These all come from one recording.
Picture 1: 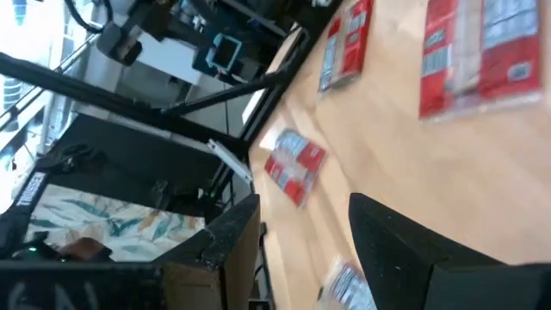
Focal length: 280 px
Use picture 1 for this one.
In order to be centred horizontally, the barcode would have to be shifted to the left.
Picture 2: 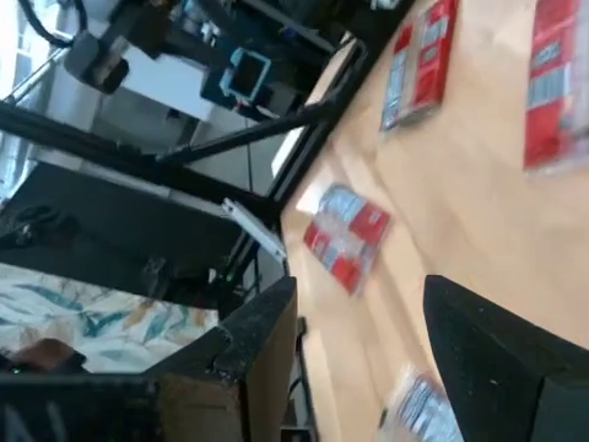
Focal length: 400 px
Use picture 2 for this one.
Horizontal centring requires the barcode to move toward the left.
